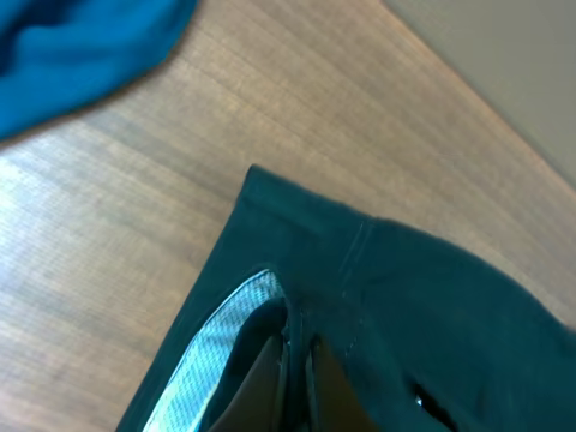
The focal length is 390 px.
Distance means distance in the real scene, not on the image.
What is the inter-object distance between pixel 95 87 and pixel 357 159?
175 mm

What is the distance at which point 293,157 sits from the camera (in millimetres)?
264

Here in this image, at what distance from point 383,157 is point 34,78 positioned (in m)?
0.23

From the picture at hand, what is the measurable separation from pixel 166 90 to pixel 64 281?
120mm

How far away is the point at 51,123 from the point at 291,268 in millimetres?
152

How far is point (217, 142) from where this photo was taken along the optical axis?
0.24m

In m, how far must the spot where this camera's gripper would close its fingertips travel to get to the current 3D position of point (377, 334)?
0.19

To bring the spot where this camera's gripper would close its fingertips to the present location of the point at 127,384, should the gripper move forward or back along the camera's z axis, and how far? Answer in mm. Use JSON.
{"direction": "forward", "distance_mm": 96}

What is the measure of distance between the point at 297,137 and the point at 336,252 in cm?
8.3

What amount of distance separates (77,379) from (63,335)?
0.02m

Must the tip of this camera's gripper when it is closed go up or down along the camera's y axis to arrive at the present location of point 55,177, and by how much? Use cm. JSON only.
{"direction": "up", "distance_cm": 5.3}

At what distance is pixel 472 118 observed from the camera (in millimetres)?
365

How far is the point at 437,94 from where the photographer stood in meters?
0.35

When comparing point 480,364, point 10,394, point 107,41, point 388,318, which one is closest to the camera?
point 10,394

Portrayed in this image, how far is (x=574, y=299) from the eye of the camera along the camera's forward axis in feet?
1.24

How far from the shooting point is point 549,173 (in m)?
0.41

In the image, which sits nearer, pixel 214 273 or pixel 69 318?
pixel 69 318

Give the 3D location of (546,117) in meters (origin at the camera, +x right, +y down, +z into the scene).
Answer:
(0.249, -0.095, 0.363)

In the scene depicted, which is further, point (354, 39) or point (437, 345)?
point (354, 39)

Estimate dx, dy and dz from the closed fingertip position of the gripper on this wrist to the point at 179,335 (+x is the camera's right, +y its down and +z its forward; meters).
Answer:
(-0.059, 0.029, 0.111)

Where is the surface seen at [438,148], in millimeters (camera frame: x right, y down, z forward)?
(131, -59, 334)

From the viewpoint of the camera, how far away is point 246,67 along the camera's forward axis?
0.862 feet

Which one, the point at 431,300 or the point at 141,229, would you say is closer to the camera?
the point at 141,229

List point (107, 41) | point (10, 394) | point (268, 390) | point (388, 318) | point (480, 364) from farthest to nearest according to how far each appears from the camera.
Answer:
point (480, 364), point (388, 318), point (107, 41), point (10, 394), point (268, 390)

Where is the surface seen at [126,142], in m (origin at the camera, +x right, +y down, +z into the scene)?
(-0.089, -0.041, 0.217)

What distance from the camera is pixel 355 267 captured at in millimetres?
265

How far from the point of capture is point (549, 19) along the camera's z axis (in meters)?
0.29
